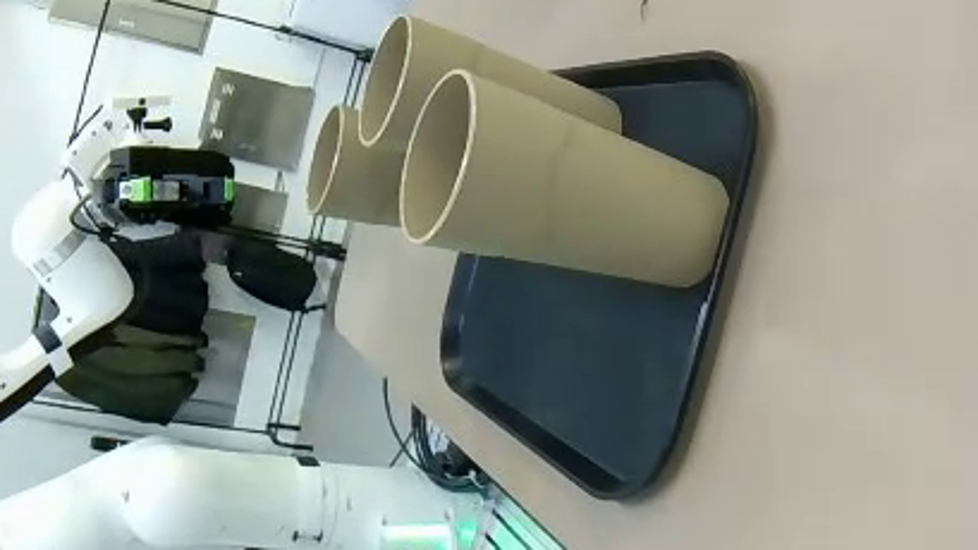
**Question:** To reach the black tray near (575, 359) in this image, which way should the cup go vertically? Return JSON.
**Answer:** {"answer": "down"}

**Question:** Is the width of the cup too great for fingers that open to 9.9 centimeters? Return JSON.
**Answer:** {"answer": false}

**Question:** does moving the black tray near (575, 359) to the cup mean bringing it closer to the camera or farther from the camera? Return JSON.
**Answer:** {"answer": "closer"}

